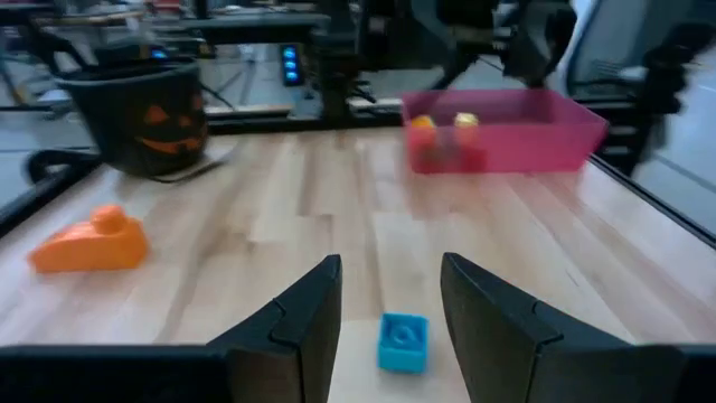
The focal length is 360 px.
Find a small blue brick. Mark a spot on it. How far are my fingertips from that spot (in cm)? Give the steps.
Where the fingertips would meet: at (394, 268), depth ≈ 11.0 cm
Small blue brick: at (404, 328), depth ≈ 24.6 cm
Ahead = object depth - fingertip depth = 24.6 - 11.0 = 13.6 cm
Right of the fingertips ≈ 1.9 cm
Down from the fingertips ≈ 6.5 cm
Distance = sqrt(ahead^2 + right^2 + down^2) = sqrt(13.6^2 + 1.9^2 + 6.5^2) = 15.2 cm
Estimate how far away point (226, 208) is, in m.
0.429
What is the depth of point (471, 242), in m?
0.362
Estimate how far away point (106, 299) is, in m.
0.306
